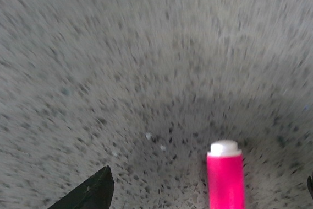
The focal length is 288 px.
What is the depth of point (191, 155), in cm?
12.1
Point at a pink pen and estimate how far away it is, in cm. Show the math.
Pixel: (226, 201)
Endpoints: (209, 196), (244, 194)
Apparent size = √((244 − 209)² + (196 − 194)²) = 35 px
Real size ≈ 1.4 cm
Depth = focal length × real size / apparent size = 288 × 1.4 / 35 = 11.5 cm
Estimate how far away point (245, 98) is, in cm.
11.8
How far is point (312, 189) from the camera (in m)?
0.11
